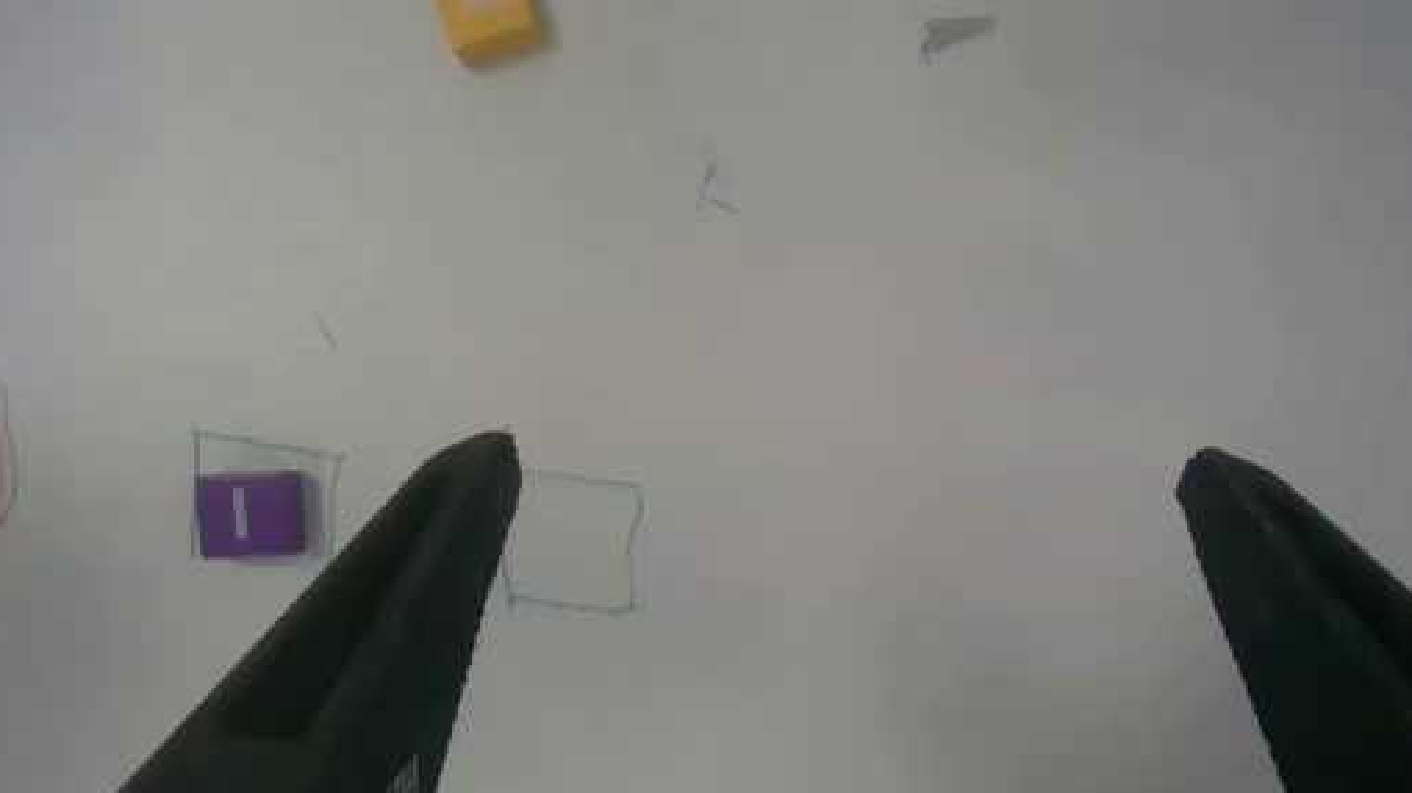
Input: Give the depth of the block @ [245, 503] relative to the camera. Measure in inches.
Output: Depth: 12.1 inches.
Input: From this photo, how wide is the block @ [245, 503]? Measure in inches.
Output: My estimate is 1.4 inches.
